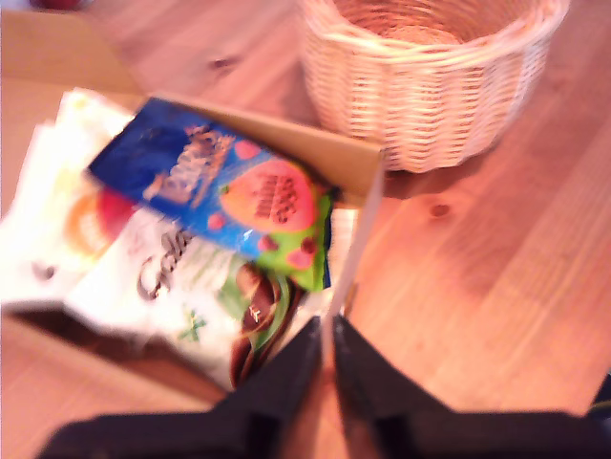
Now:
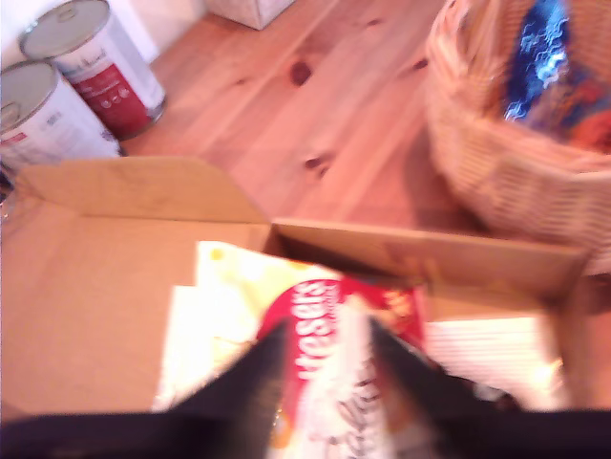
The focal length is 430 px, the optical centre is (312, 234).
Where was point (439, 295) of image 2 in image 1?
hidden
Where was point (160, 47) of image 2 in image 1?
out of view
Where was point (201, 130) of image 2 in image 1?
[127, 18]
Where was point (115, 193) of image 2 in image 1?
[16, 46]
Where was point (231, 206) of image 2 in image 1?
[113, 71]
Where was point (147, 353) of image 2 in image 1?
[18, 184]
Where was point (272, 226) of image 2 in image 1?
[150, 97]
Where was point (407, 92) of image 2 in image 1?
hidden
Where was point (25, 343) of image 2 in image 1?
out of view
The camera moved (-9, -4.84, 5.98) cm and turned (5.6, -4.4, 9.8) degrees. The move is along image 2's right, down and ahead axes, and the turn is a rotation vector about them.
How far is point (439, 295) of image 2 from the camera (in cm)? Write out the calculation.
In image 1: hidden, so can't triangulate
Depth by eye ~ 31.4 cm
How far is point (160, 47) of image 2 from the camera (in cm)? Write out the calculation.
In image 1: out of view, so can't triangulate
Depth by eye ~ 59.9 cm
